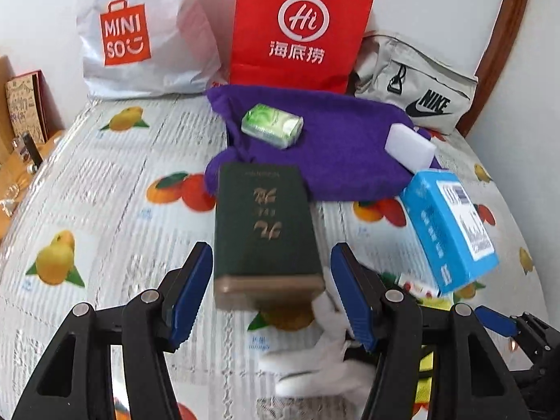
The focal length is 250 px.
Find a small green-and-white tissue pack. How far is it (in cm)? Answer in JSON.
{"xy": [272, 121], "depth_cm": 33.3}
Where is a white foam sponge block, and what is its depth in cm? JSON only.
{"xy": [410, 146], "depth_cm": 33.6}
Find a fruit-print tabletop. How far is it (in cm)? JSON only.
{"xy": [113, 211], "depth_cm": 23.1}
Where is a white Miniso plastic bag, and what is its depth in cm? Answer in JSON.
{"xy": [142, 16], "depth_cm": 24.7}
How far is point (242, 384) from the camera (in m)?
0.15
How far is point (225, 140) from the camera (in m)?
0.34
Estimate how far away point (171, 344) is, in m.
0.06
